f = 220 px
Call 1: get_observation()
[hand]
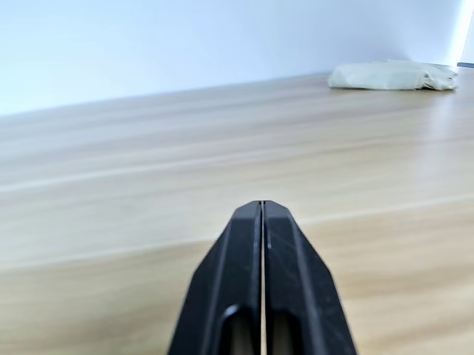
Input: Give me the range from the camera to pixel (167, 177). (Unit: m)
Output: 0.246 m
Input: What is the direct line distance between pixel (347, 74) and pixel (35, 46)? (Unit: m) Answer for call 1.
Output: 0.694 m
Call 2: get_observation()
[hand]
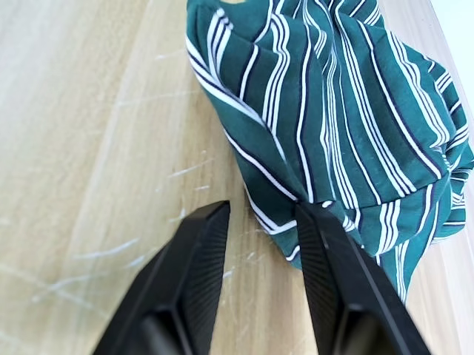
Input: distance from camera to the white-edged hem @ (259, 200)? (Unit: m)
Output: 0.112 m
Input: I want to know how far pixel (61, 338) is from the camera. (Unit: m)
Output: 0.074 m
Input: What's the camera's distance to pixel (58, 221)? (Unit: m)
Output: 0.081 m
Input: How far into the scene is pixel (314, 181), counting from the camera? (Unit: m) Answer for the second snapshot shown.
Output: 0.123 m
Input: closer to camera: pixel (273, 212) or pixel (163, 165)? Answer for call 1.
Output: pixel (273, 212)
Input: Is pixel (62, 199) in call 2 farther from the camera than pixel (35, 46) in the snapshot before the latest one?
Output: no
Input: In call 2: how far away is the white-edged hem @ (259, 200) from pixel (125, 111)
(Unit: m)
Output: 0.074 m
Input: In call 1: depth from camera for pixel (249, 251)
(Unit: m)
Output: 0.064 m
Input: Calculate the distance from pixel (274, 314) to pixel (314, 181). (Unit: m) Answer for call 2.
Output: 0.072 m
